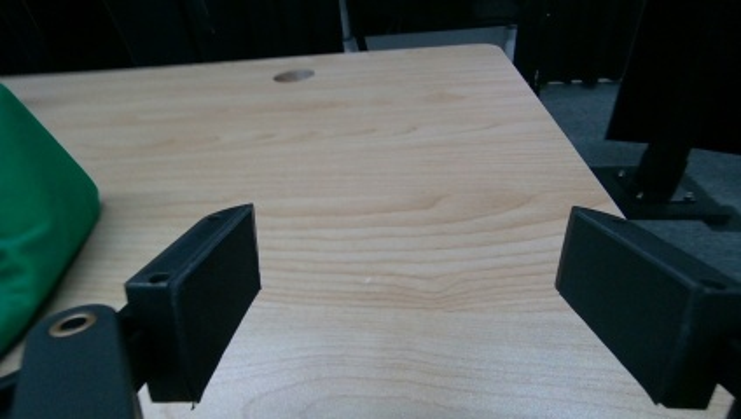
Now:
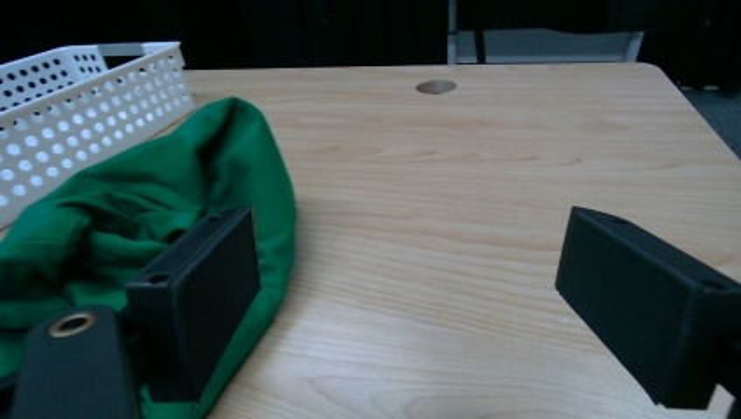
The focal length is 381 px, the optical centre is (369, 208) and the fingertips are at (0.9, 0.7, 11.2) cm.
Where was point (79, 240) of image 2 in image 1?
out of view
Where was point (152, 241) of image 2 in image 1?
out of view
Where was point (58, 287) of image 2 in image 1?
out of view
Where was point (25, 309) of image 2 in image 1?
out of view
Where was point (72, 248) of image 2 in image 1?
out of view
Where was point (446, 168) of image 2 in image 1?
[283, 148]
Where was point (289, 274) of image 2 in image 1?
[61, 277]
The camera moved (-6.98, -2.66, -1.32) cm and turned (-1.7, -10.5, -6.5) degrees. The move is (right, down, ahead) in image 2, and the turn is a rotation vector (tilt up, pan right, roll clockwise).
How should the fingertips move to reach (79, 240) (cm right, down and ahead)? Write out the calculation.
Same point in image 1: out of view, so can't triangulate
Depth ≈ 16.2 cm
Right of the camera ≈ -12.5 cm
Down from the camera ≈ 1.4 cm
From the fingertips = (right, down, depth) − fingertips = (-12.5, 1.4, 16.2) − (0.9, 0.7, 11.2) = (-13.4, 0.7, 5.0) cm
Would the fingertips close on that exact spot? no
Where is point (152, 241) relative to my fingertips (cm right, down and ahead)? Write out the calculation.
Same point in image 1: out of view, so can't triangulate
Depth ≈ 19.5 cm
Right of the camera = (x − centre x) × depth ÷ focal length = (152 − 369) × 19.5 ÷ 381 = -11.1 cm
Down from the camera = (y − centre y) × depth ÷ focal length = (241 − 208) × 19.5 ÷ 381 = 1.7 cm
From the fingertips = (right, down, depth) − fingertips = (-11.1, 1.7, 19.5) − (0.9, 0.7, 11.2) = (-12.0, 1.0, 8.3) cm
Would the fingertips close on that exact spot? no
